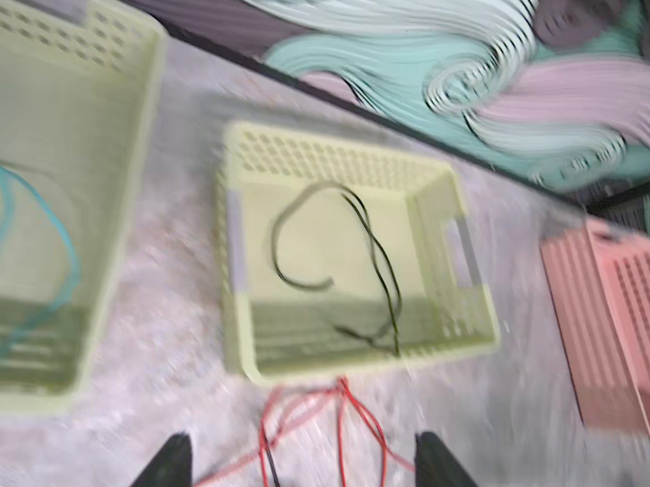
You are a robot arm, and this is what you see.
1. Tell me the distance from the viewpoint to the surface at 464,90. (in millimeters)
571 millimeters
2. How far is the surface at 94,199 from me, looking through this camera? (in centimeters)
32 centimeters
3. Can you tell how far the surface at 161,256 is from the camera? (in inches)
13 inches
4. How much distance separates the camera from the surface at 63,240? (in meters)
0.30 meters
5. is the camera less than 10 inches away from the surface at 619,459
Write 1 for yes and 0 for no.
0
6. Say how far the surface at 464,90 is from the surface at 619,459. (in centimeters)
56 centimeters
